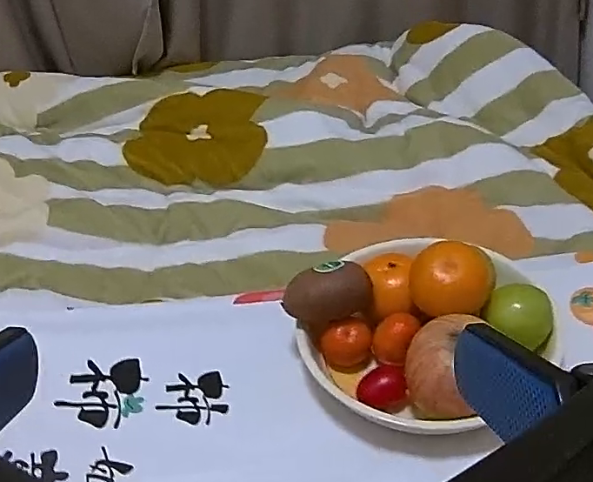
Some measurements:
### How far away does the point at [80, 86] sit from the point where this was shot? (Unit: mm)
1279

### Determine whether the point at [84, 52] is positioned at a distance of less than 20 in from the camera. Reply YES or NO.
NO

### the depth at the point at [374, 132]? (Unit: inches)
43.1

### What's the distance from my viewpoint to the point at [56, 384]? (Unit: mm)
479

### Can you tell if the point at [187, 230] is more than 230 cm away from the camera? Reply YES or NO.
NO

